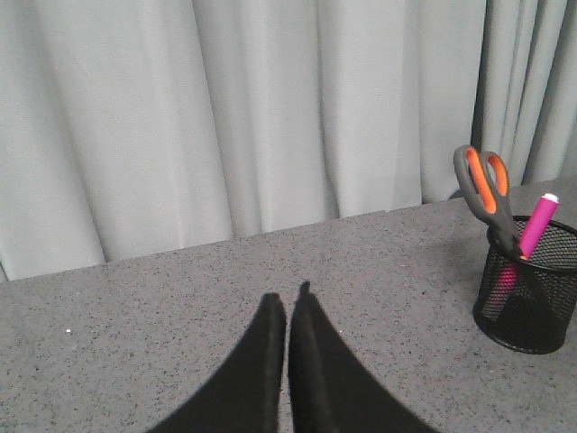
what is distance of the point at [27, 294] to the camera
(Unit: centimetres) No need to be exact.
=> ~49cm
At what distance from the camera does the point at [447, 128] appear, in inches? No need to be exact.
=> ~26in
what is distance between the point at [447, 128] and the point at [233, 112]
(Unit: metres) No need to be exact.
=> ~0.32m
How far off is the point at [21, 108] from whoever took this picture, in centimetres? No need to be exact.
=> ~44cm
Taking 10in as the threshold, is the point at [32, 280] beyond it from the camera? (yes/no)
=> Yes
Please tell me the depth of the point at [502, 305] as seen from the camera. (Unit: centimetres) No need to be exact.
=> ~42cm
